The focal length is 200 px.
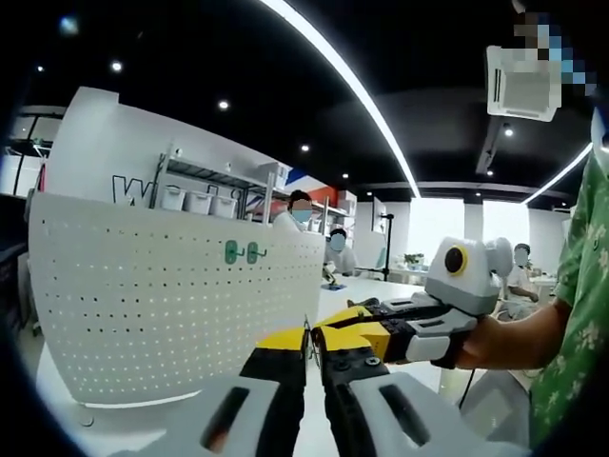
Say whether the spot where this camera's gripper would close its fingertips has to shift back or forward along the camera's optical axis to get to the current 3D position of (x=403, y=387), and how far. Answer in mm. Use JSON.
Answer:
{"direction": "back", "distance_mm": 79}

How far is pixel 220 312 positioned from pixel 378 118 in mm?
2401

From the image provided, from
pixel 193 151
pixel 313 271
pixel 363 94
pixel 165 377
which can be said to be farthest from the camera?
pixel 193 151

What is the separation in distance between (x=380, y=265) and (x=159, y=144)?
3.135 meters

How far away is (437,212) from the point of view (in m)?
4.789

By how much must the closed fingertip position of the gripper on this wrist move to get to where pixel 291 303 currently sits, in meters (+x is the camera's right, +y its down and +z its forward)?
(-0.044, 0.132, 0.380)

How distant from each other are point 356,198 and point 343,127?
288.3cm

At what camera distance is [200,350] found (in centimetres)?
29.6

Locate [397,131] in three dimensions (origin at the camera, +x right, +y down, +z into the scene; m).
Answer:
(1.410, -1.630, 2.721)

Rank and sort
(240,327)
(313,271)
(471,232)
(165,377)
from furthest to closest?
(471,232) → (313,271) → (240,327) → (165,377)

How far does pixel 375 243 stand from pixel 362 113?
1.850 m

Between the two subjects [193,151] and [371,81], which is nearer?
[371,81]

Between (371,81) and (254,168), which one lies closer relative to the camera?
(371,81)

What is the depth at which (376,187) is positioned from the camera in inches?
207.59

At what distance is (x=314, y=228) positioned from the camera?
3779 millimetres

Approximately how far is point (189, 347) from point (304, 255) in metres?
0.363

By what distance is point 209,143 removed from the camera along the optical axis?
8.288ft

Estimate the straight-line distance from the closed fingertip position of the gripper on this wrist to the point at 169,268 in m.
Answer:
0.259

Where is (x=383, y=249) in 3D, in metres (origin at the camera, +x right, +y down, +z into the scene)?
(0.833, 0.184, 2.143)

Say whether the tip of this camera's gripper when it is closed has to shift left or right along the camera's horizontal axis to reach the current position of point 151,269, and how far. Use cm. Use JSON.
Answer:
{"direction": "left", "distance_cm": 23.9}

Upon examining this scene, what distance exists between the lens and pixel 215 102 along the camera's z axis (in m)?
2.165

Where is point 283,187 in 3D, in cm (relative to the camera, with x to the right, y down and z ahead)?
(-41.9, -73.6, 313.2)

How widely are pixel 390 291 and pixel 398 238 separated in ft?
13.742

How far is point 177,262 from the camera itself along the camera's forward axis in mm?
272

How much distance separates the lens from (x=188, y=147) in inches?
89.21

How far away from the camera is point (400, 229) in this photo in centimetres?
525.9

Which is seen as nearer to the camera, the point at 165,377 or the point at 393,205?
the point at 165,377
